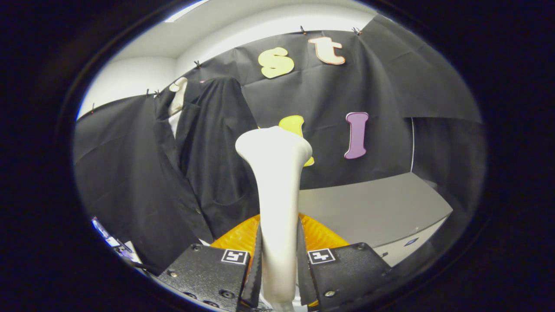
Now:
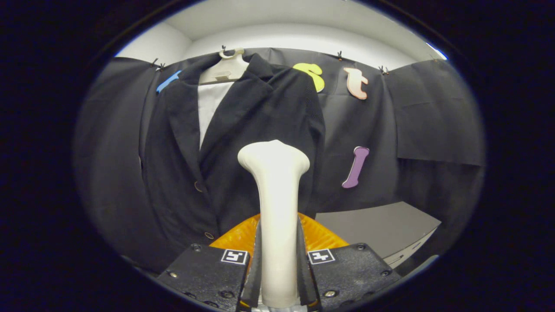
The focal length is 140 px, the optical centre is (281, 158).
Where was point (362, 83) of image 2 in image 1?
[335, 48]
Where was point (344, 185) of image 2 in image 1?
[347, 156]
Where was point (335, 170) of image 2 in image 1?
[331, 143]
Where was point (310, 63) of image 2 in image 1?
[273, 48]
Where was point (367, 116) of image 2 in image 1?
[354, 79]
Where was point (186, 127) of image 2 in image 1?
[173, 149]
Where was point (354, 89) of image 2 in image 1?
[326, 57]
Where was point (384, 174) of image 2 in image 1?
[394, 138]
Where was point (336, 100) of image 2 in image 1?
[311, 73]
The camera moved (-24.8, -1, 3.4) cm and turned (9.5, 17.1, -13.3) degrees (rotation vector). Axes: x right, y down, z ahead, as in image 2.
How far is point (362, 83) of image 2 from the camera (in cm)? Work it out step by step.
Same point in image 1: (335, 48)
Lens distortion: too large to triangulate
Depth ~ 69.2 cm
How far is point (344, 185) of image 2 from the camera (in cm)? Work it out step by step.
Same point in image 1: (347, 156)
Lens distortion: too large to triangulate
Depth ~ 77.1 cm
